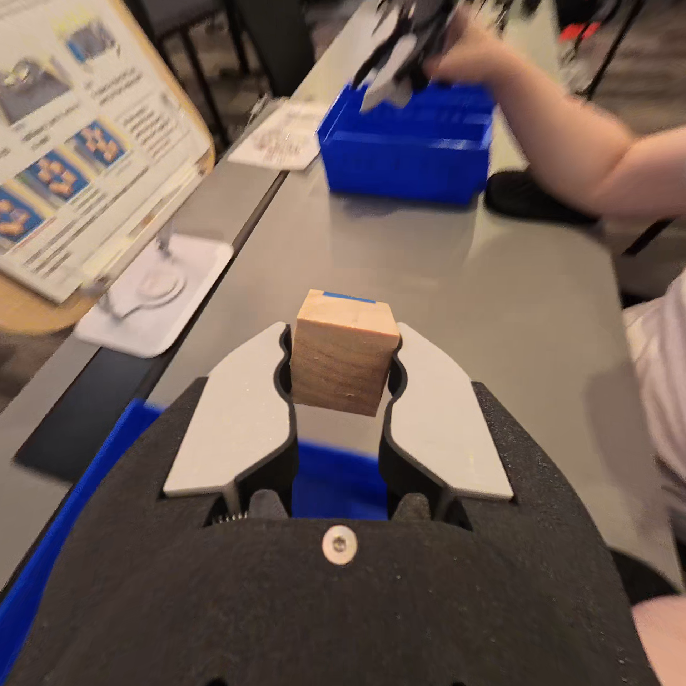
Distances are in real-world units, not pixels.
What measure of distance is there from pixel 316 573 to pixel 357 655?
11 mm

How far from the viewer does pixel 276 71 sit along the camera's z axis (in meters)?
1.031

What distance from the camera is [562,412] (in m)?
0.327

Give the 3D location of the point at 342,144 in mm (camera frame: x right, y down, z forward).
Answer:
(0, -330, 479)

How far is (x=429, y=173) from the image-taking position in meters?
0.475

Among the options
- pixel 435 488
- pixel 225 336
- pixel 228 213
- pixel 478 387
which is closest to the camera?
pixel 435 488

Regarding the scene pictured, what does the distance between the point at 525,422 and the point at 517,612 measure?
0.338 metres

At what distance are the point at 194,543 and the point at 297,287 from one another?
0.419 m

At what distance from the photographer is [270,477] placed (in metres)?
0.069

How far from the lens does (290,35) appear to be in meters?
1.102

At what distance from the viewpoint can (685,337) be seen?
33.5 cm

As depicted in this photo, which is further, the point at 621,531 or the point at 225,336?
the point at 225,336

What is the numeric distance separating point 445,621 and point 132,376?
1.495 feet

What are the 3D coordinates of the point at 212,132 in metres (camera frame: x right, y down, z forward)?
(-1.000, -1.620, 2.210)

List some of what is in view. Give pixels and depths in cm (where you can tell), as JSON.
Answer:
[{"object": "grey table", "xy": [445, 297], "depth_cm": 42.0}, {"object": "wooden cube", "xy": [339, 363], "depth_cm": 11.4}, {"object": "instruction board", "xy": [85, 122], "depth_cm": 28.3}, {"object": "blue bin", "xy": [111, 464]}]

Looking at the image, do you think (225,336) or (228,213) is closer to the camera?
(225,336)

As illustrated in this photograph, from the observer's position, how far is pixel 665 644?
0.661 ft

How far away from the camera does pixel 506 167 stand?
56.4 cm
